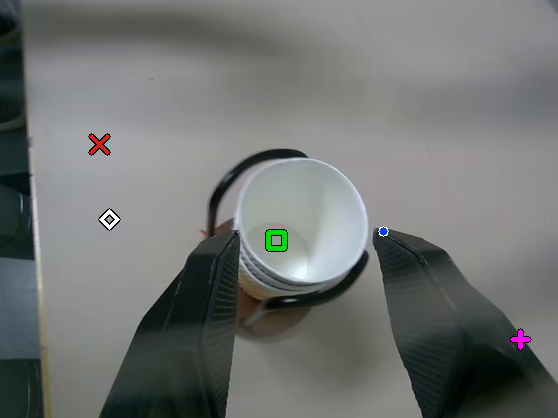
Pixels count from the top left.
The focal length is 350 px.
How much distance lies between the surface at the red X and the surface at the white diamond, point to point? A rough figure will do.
Looks like 3 inches.
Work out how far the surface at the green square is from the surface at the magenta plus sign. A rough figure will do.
Looks like 8 inches.
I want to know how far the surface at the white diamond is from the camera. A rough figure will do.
11 inches.
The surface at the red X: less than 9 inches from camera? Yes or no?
no
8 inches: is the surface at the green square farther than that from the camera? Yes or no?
yes
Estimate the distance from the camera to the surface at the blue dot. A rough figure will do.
4 inches.
